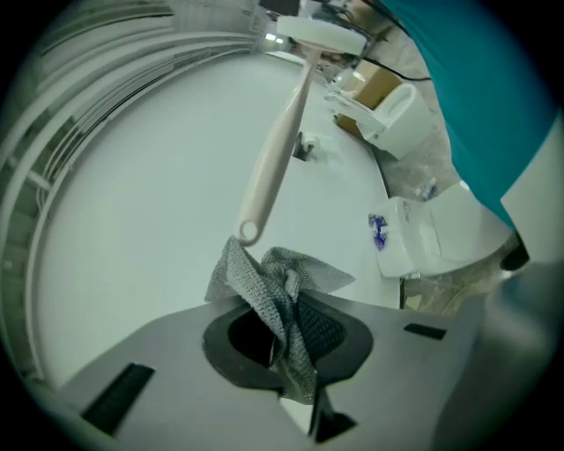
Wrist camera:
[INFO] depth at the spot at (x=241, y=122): 31 inches
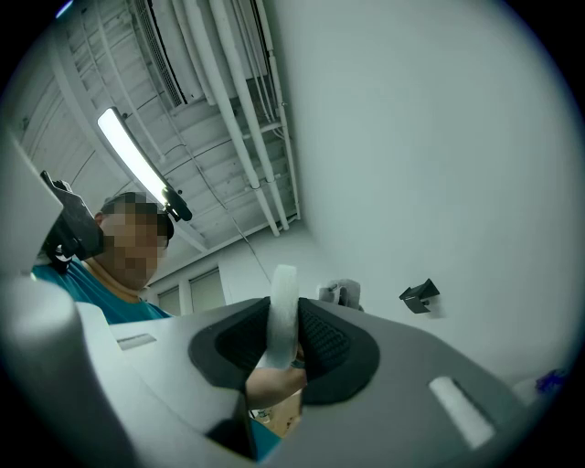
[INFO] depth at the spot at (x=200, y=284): 84 inches
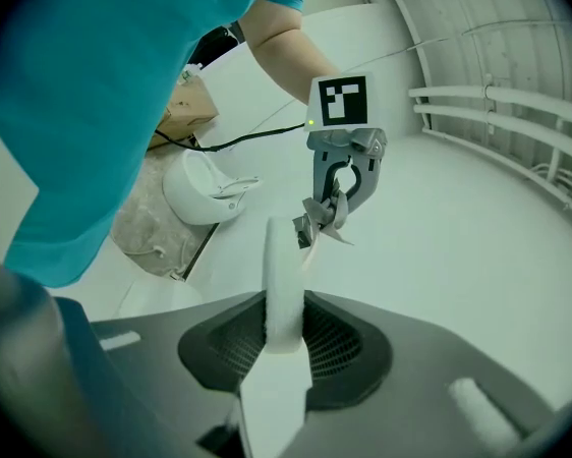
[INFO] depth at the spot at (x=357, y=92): 4 inches
